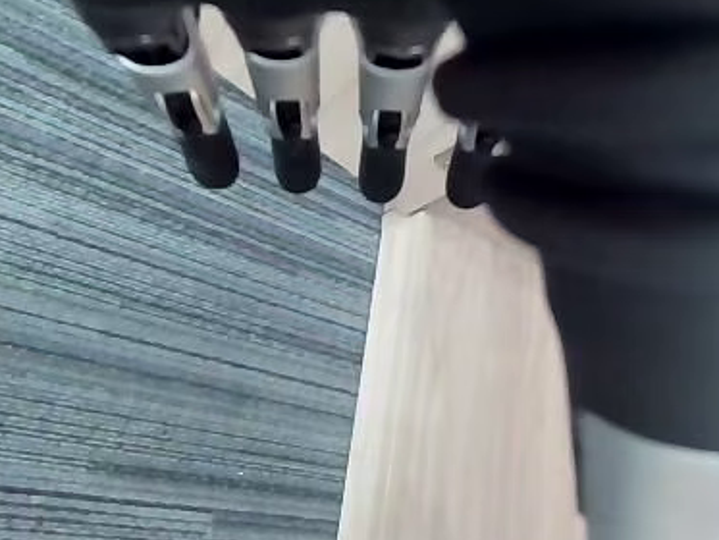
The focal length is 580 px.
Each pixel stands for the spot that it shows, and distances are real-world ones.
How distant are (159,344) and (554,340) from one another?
39.3 centimetres

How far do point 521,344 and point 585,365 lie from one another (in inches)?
21.38

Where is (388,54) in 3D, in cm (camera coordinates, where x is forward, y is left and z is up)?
(11.7, -0.6, 4.3)

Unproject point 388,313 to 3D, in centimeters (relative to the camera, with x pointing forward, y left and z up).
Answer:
(55.0, -2.8, -4.1)

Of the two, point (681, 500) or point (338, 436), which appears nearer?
point (681, 500)

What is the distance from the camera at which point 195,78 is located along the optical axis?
12.7 centimetres

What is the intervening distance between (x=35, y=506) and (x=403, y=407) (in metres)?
0.278

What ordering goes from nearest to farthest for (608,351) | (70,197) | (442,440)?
(608,351), (70,197), (442,440)

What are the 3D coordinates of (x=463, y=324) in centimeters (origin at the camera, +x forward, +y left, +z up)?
(54.6, -10.0, -5.2)

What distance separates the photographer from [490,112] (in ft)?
0.192

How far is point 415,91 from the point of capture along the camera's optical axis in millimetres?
130

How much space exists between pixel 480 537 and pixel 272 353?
0.248 m

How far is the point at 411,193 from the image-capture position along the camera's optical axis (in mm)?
532

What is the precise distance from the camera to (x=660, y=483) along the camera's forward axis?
0.197 ft

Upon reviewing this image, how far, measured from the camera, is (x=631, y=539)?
6.7 cm

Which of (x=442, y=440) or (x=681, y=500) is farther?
(x=442, y=440)

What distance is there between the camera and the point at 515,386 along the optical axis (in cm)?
56.4

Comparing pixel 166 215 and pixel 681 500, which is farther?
pixel 166 215

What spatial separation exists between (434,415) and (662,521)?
45.7 cm

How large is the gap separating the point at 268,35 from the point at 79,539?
1.332 feet

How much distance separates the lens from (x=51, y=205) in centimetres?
44.1

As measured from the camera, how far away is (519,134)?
0.058 metres

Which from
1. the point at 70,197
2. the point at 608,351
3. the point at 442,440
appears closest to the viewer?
the point at 608,351
